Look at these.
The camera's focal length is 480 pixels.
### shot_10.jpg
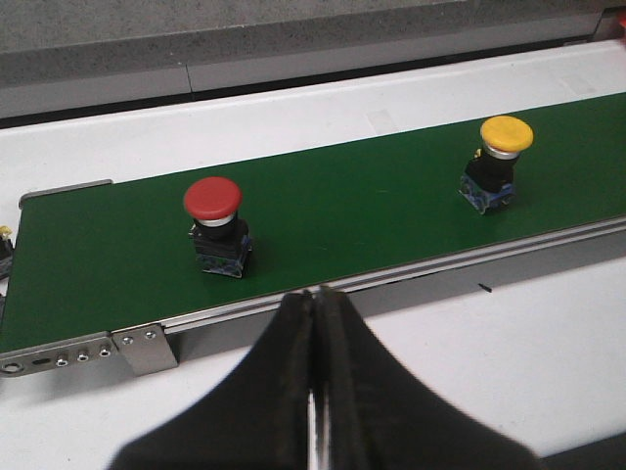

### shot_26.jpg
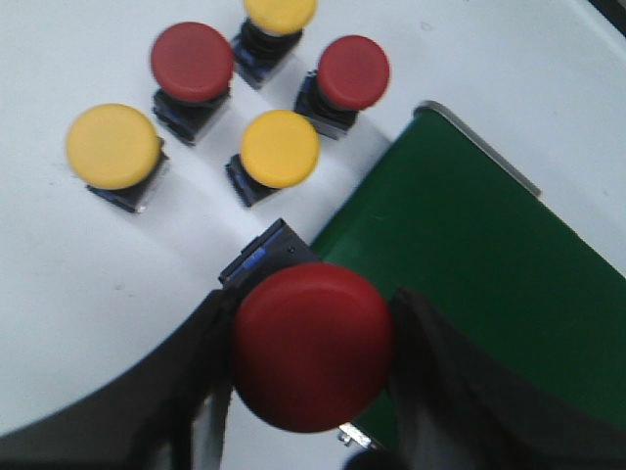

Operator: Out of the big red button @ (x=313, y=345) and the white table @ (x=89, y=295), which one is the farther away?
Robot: white table
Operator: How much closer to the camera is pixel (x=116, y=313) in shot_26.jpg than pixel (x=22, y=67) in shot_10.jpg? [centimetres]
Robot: 26.5
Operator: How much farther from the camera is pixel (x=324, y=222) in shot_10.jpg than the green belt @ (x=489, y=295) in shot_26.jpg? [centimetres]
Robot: 15.3
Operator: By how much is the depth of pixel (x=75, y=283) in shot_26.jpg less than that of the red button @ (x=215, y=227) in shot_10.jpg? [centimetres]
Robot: 5.2
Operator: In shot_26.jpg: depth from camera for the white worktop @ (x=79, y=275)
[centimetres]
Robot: 26.8
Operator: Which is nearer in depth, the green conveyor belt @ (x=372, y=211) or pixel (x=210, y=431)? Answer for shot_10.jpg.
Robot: pixel (x=210, y=431)
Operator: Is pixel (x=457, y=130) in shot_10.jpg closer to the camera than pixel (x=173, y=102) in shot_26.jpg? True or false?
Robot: false
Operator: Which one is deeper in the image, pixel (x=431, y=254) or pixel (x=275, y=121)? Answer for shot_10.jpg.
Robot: pixel (x=275, y=121)
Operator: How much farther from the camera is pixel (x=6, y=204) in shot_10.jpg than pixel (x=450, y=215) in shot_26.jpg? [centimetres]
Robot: 25.8
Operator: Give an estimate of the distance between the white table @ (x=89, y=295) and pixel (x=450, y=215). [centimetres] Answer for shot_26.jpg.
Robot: 20.1
